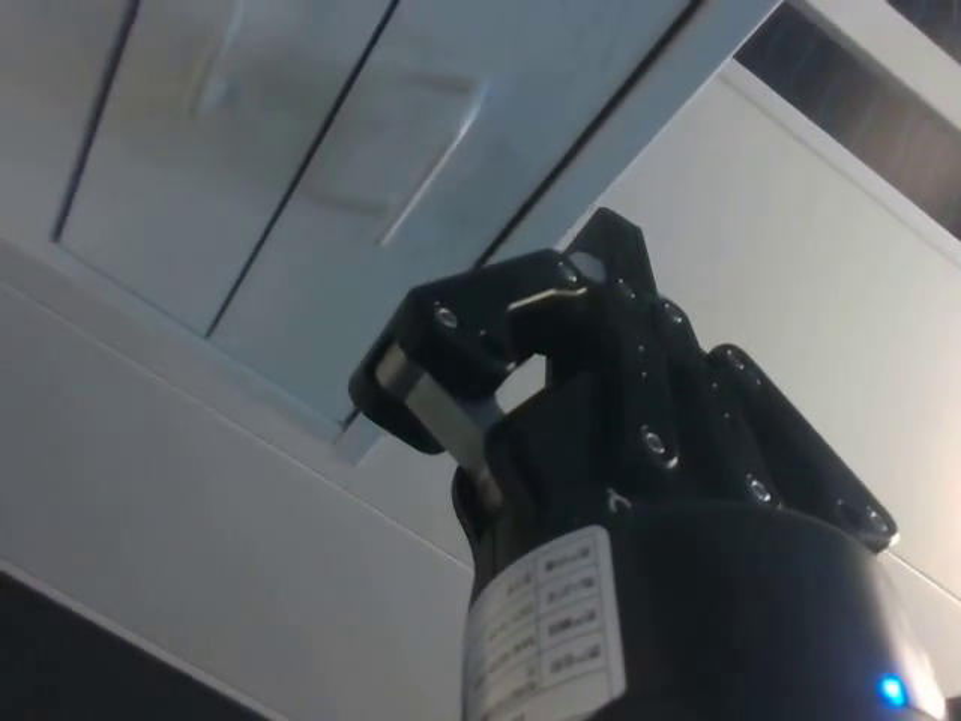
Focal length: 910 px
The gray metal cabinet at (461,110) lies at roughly 12.7 inches from the camera.
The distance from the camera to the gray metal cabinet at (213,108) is 13.7 inches.
